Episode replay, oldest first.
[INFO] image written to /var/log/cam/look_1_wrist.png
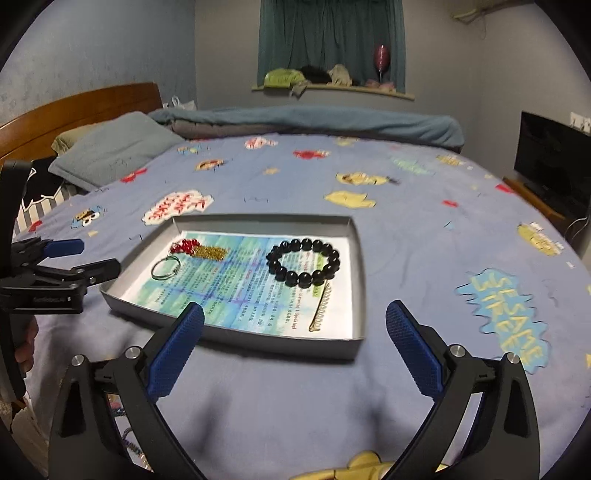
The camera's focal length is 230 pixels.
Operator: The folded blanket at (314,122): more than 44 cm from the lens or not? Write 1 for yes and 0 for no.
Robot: 1
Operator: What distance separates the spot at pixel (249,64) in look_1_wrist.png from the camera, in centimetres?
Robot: 175.9
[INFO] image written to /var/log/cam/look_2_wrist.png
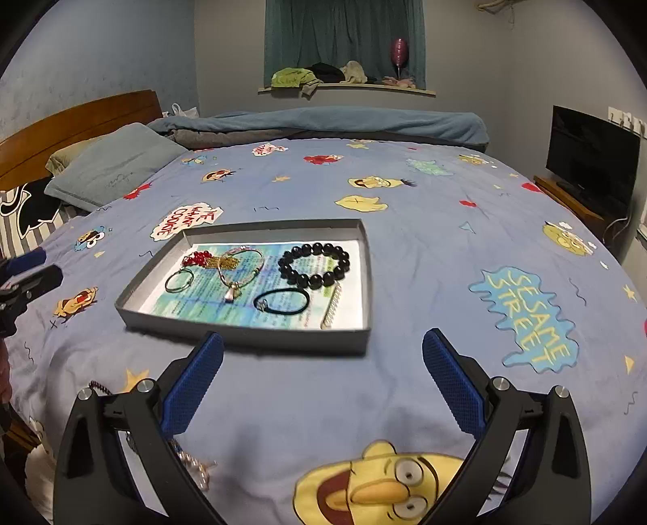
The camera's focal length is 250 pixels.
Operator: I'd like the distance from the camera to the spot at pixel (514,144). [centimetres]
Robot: 143.6
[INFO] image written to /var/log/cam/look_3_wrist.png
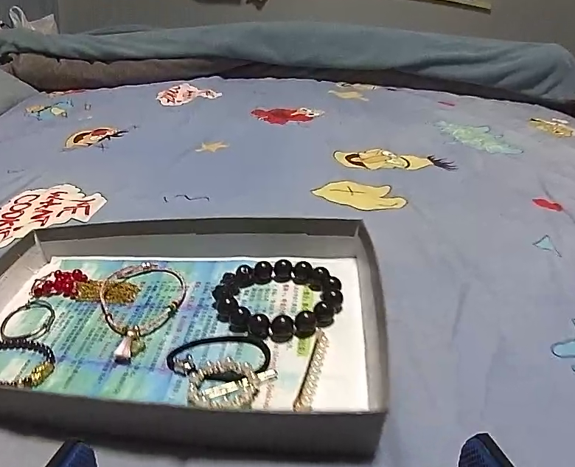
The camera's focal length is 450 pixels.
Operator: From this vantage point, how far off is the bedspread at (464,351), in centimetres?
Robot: 26.3
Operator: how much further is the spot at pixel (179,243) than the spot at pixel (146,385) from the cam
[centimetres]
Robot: 12.5
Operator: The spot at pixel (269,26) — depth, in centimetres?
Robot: 117.7
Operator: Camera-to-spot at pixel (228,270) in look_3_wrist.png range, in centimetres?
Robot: 35.2
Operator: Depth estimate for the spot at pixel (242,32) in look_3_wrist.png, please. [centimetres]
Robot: 116.3
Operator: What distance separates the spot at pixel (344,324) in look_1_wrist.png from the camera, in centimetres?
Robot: 19.9
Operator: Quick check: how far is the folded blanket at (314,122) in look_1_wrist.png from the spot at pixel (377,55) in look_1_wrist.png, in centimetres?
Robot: 193.7
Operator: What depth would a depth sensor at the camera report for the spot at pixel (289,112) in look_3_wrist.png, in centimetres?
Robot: 83.9
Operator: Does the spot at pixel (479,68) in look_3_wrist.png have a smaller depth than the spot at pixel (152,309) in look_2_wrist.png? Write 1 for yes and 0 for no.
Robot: 0
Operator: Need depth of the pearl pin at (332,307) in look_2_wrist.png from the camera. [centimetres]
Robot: 25.5
